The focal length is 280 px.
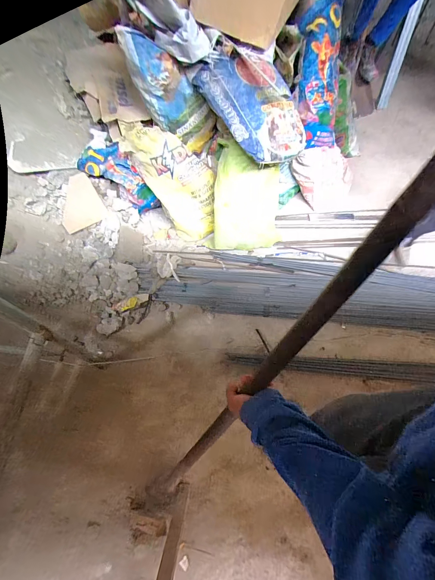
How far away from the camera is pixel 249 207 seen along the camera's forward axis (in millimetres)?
1477

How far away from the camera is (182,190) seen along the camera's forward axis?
4.671ft

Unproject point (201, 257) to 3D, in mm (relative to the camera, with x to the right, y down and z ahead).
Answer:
(-86, -176, 1534)

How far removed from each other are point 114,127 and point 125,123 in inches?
3.03

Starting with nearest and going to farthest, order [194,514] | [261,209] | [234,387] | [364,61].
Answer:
[234,387] < [194,514] < [261,209] < [364,61]

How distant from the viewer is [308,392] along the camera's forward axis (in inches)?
47.13

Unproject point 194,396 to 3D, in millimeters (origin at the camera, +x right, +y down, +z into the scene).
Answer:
(-101, 468, 1221)

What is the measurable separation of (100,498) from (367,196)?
2021 mm

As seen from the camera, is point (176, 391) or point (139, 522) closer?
point (139, 522)

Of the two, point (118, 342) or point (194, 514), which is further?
point (118, 342)

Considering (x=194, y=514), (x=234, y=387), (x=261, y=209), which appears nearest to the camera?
(x=234, y=387)

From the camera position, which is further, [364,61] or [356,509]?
[364,61]

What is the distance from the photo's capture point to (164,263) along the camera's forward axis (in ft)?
4.835

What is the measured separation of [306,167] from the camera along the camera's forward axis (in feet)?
5.035

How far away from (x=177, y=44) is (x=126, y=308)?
1088 mm

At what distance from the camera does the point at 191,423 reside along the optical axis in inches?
45.63

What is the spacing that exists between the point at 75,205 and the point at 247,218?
0.892 metres

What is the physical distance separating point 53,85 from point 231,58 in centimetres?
94.3

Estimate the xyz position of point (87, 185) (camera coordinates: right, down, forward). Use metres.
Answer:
(-0.663, -0.533, 1.420)

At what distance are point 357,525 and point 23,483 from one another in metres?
1.290

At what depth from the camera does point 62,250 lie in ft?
4.747

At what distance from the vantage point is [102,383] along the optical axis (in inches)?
48.81

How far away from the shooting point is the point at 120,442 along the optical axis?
1144 mm
